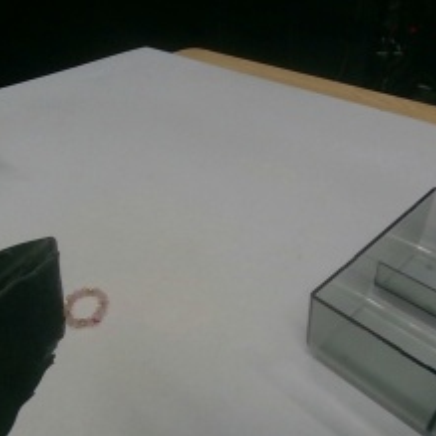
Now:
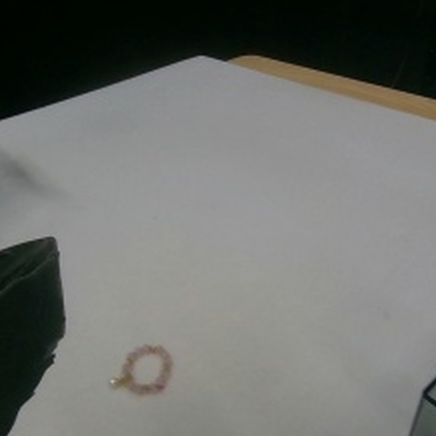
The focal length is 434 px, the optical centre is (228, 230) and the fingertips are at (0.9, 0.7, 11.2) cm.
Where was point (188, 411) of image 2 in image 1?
[120, 337]
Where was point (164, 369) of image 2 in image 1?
[100, 306]
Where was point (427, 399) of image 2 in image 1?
[315, 299]
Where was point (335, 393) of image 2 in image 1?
[250, 317]
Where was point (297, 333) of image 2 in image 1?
[220, 274]
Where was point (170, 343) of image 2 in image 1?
[107, 286]
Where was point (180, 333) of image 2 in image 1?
[116, 278]
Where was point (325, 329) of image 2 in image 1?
[245, 270]
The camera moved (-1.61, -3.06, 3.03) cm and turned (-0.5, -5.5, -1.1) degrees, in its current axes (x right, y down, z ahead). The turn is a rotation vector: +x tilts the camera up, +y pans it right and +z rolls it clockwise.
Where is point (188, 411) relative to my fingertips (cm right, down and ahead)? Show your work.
Same point in image 1: (120, 337)
Lens distortion: small
Without the rotation = (120, 337) rotated by (0.5, 5.5, 1.1) degrees = (162, 329)
Shift in y = 329 - 411 = -82 px
Pixels from centre = 329 - 230 = 99 px
Depth = (focal length * move down - pixels from centre * move ahead) / shift = (434 * (-3.06) - 99 * 3.03) / (-82) = (-1328.04 - 299.97) / (-82) = -1628.01 / (-82) = 19.9 cm
Right of the camera = (x - centre x) * depth / focal length = (188 - 228) * 19.9 / 434 = -1.8 cm
Down from the camera = (y - centre y) * depth / focal length = (411 - 230) * 19.9 / 434 = 8.3 cm
From the fingertips = (right, down, depth) - fingertips = (-1.8, 8.3, 19.9) - (0.9, 0.7, 11.2) = (-2.7, 7.6, 8.7) cm
Between the fingers? no
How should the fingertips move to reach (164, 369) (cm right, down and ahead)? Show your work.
Same point in image 1: (100, 306)
Lens distortion: small
Without the rotation = (100, 306) rotated by (0.5, 5.5, 1.1) degrees = (143, 298)
Shift in y = 298 - 369 = -71 px
Pixels from centre = 298 - 230 = 68 px
Depth = (focal length * move down - pixels from centre * move ahead) / shift = (434 * (-3.06) - 68 * 3.03) / (-71) = (-1328.04 - 206.04) / (-71) = -1534.08 / (-71) = 21.6 cm
Right of the camera = (x - centre x) * depth / focal length = (164 - 228) * 21.6 / 434 = -3.2 cm
Down from the camera = (y - centre y) * depth / focal length = (369 - 230) * 21.6 / 434 = 6.9 cm
From the fingertips = (right, down, depth) - fingertips = (-3.2, 6.9, 21.6) - (0.9, 0.7, 11.2) = (-4.1, 6.2, 10.4) cm
Between the fingers? no
